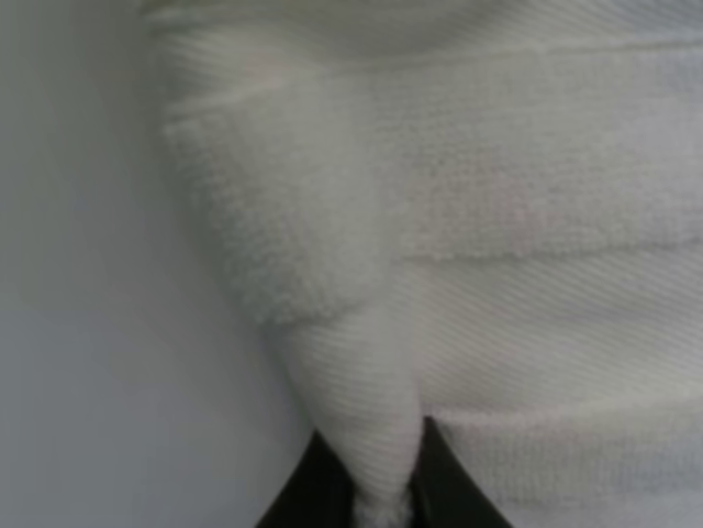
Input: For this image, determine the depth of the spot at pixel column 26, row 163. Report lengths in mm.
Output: Depth: 102 millimetres.
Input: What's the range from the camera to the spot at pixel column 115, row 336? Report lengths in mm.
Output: Roughly 113 millimetres from the viewpoint.
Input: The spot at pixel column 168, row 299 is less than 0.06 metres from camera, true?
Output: no
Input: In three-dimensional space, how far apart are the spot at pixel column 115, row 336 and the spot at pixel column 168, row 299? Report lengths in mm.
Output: Approximately 11 millimetres.
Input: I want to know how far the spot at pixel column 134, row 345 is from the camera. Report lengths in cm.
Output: Around 11.4 centimetres.
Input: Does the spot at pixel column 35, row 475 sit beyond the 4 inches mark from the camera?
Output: yes
